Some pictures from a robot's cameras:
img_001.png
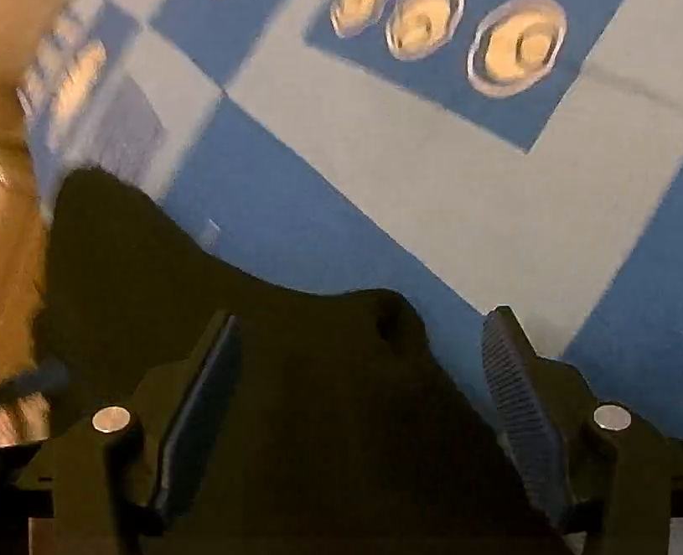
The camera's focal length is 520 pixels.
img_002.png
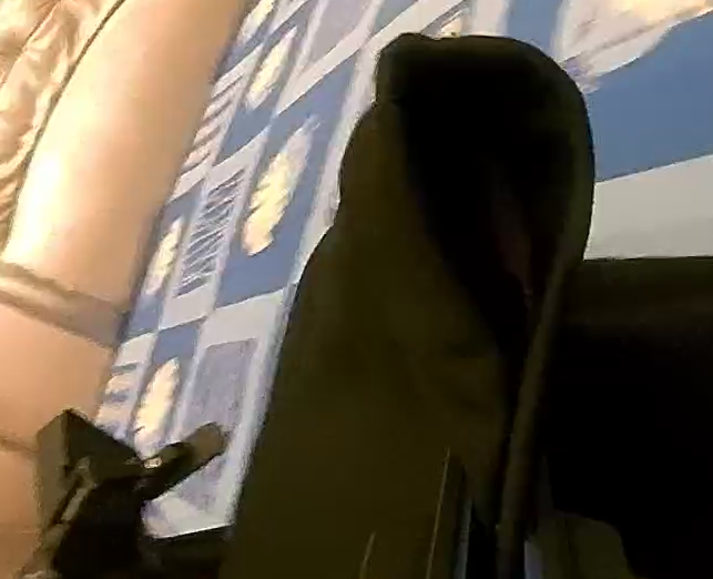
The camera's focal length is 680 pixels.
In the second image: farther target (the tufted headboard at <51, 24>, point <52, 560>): the tufted headboard at <51, 24>
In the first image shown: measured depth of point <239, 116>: 18 centimetres
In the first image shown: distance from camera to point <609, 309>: 8 centimetres
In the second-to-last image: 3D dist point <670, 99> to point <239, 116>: 14 centimetres
